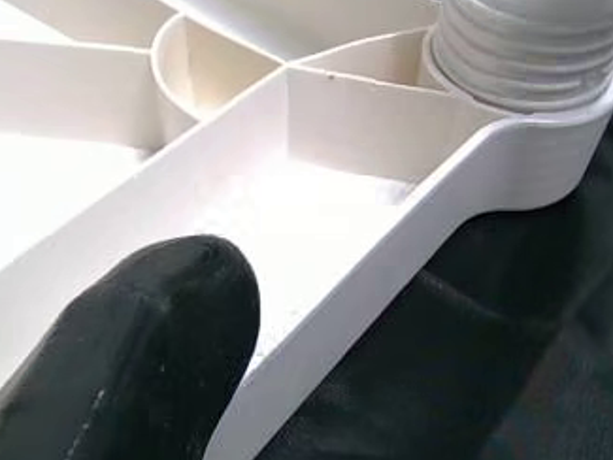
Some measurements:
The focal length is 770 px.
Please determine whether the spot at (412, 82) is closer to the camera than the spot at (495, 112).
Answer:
No.
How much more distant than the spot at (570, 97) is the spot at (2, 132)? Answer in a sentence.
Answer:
Relative to the spot at (570, 97), the spot at (2, 132) is further back by 3 centimeters.
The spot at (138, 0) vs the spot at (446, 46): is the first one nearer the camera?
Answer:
No.
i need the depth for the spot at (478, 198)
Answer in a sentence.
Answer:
The depth of the spot at (478, 198) is 18 centimeters.
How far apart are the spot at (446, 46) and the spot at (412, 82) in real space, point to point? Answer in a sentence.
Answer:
In the real scene, the spot at (446, 46) and the spot at (412, 82) are separated by 3 centimeters, point to point.
